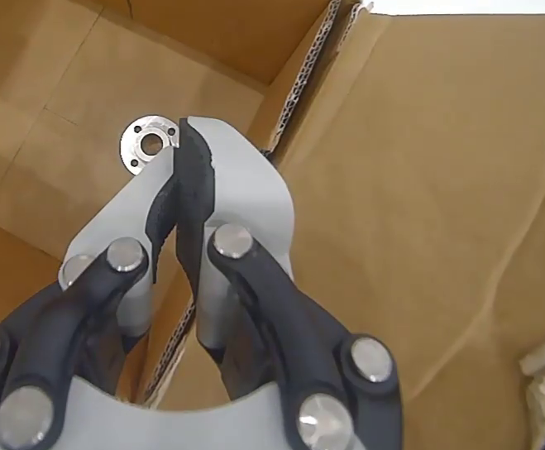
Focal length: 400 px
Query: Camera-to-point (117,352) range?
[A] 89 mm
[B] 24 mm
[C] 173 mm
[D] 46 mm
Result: [A] 89 mm
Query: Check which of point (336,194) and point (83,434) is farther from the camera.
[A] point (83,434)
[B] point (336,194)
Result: [B] point (336,194)
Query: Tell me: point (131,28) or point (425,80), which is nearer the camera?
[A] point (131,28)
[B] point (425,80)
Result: [B] point (425,80)
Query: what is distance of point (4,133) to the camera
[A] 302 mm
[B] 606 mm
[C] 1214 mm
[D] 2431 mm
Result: [A] 302 mm
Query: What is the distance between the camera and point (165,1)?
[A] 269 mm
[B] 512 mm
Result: [A] 269 mm
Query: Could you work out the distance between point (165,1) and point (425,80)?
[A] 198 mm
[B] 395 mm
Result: [A] 198 mm
